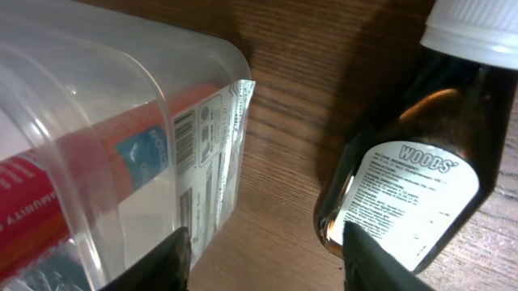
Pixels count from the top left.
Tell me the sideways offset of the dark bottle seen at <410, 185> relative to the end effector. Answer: right 53 millimeters
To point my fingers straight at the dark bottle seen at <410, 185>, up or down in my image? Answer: up
